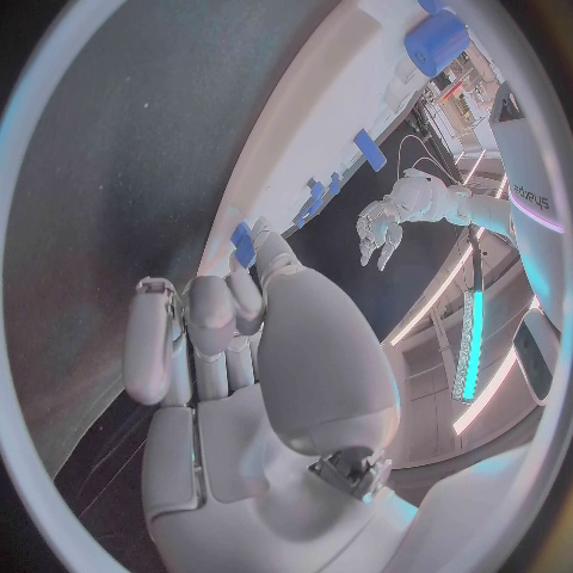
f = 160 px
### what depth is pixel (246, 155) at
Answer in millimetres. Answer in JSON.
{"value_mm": 67}

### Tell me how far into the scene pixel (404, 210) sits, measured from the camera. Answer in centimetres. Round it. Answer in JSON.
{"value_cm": 30}

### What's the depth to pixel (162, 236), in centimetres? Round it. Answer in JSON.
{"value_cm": 6}

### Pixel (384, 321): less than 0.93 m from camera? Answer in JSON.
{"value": false}

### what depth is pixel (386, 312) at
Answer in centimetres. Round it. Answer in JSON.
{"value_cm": 133}

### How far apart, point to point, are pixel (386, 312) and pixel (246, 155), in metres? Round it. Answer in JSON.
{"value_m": 1.64}

